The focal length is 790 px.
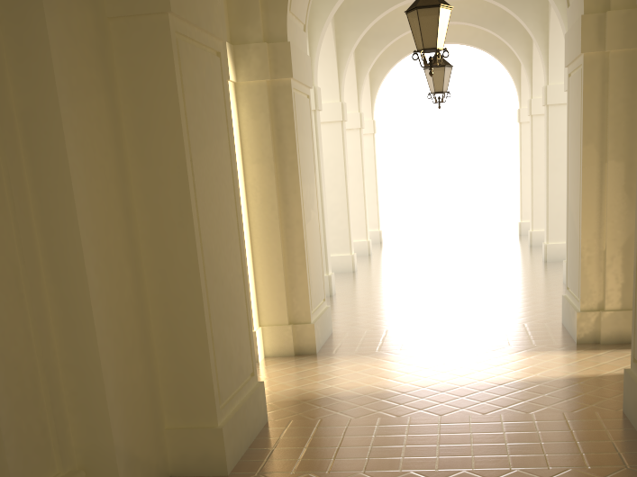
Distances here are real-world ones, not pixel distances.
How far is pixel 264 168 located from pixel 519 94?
17.6 m

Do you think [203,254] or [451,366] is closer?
[203,254]

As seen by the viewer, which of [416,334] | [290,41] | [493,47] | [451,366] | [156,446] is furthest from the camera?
[493,47]

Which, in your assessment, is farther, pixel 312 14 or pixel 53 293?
pixel 312 14

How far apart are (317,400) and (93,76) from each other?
164 inches

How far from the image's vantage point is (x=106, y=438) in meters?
5.52

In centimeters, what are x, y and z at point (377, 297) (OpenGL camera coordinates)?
(116, -114, -1547)

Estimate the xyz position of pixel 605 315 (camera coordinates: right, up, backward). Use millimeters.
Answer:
(3707, -969, -10069)

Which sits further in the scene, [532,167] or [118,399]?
[532,167]

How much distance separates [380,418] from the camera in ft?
25.1

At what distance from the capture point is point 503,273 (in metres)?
17.6

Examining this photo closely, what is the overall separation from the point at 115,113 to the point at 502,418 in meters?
4.32

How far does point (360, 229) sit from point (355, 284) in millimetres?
6253

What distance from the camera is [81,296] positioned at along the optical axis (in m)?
5.45

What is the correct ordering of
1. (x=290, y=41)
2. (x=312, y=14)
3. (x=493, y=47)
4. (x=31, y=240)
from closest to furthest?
(x=31, y=240)
(x=290, y=41)
(x=312, y=14)
(x=493, y=47)

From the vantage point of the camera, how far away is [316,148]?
15888 millimetres

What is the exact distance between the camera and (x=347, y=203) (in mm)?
19782

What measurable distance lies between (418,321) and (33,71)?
836cm

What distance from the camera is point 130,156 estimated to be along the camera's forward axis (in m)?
6.35

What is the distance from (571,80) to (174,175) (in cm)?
669

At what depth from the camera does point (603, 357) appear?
9396mm

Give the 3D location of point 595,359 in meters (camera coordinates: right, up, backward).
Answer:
(3.35, -1.43, -9.34)

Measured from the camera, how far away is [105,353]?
557 cm
